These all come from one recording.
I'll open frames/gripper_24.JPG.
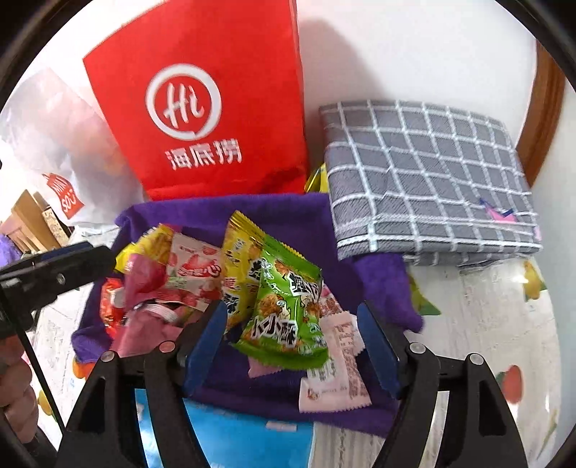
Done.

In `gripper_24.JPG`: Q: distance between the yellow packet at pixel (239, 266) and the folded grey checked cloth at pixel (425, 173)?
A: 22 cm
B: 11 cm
A
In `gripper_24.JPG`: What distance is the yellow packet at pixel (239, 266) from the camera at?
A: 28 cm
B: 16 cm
B
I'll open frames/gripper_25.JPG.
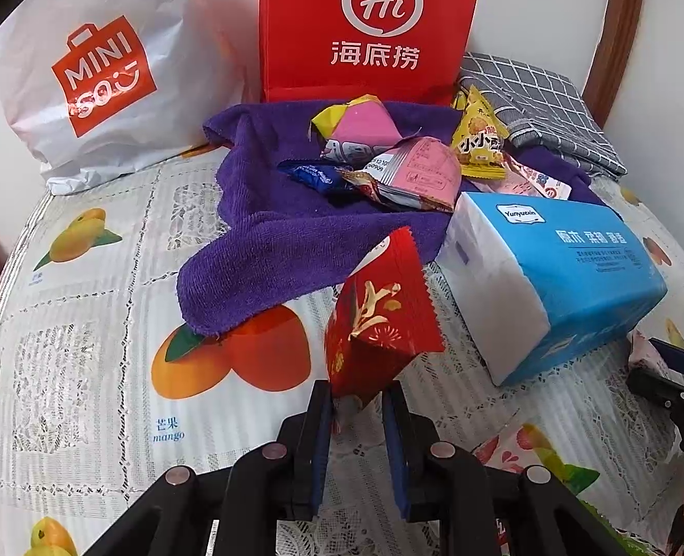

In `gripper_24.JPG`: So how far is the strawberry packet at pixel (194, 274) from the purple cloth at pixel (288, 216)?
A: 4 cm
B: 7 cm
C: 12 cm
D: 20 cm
C
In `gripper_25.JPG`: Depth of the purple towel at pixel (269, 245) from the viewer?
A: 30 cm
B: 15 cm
B
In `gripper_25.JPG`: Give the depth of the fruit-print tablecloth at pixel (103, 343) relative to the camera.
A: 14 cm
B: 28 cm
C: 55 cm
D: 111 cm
A
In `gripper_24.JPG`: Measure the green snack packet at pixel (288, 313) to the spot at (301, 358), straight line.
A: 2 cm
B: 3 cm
B
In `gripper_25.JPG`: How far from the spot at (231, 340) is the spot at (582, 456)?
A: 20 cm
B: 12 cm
A
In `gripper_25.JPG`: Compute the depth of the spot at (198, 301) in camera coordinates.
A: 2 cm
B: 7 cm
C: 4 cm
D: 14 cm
D
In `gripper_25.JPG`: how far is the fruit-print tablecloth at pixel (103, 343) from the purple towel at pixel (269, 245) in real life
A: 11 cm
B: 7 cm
A
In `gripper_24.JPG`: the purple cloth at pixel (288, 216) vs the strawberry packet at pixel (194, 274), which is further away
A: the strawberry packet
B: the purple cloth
B
